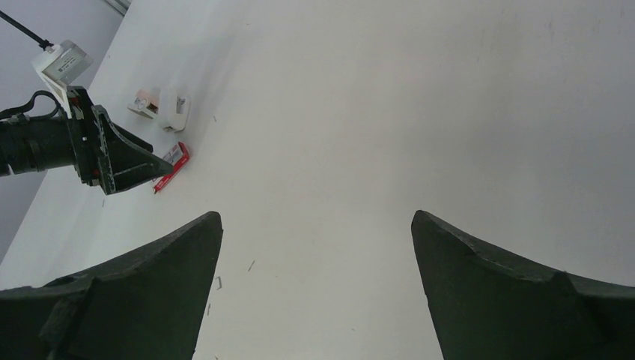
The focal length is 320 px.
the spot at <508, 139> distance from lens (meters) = 0.271
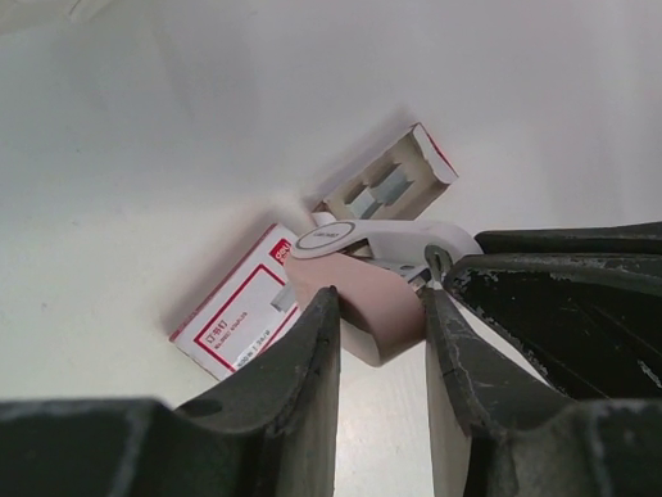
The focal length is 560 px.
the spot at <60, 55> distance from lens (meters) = 0.224
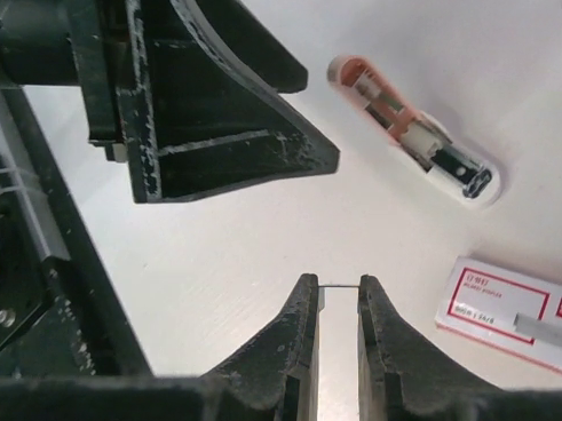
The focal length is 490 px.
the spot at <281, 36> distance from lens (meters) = 0.378
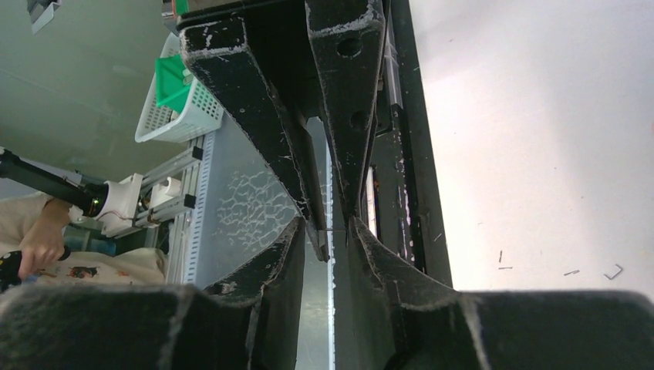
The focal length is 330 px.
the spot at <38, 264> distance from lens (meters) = 0.760
